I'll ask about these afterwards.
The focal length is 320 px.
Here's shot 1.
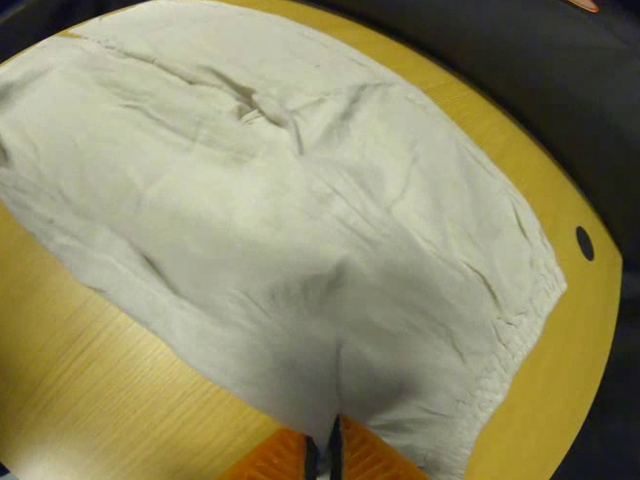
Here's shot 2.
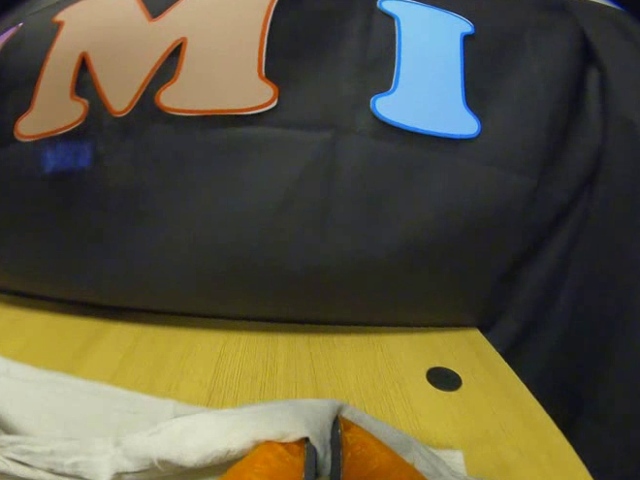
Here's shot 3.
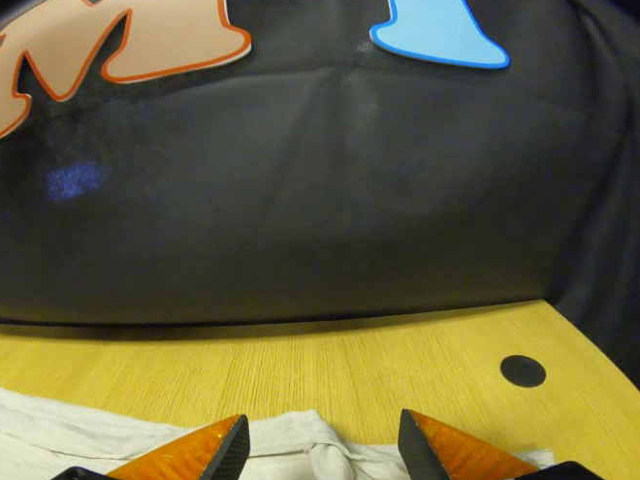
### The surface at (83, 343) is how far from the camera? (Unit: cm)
31.7 cm

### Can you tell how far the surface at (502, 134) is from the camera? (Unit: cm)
29.3 cm

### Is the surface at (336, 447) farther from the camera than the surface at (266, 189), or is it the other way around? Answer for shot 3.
the surface at (266, 189)

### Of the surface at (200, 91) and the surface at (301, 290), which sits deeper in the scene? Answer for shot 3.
the surface at (301, 290)

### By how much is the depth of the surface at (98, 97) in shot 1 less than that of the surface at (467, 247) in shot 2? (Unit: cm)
25.1 cm

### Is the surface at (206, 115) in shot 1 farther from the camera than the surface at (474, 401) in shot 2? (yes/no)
no

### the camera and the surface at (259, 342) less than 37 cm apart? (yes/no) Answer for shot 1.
yes

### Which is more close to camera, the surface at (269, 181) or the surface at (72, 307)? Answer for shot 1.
the surface at (72, 307)

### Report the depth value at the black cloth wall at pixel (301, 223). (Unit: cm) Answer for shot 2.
40.1 cm

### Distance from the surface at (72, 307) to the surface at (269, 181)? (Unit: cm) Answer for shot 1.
15.2 cm

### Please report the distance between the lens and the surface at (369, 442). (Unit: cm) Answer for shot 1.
10.1 cm

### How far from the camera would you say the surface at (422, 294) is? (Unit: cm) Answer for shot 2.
46.9 cm

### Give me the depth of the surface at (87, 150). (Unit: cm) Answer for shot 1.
18.0 cm

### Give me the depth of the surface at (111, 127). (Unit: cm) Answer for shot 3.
24.5 cm

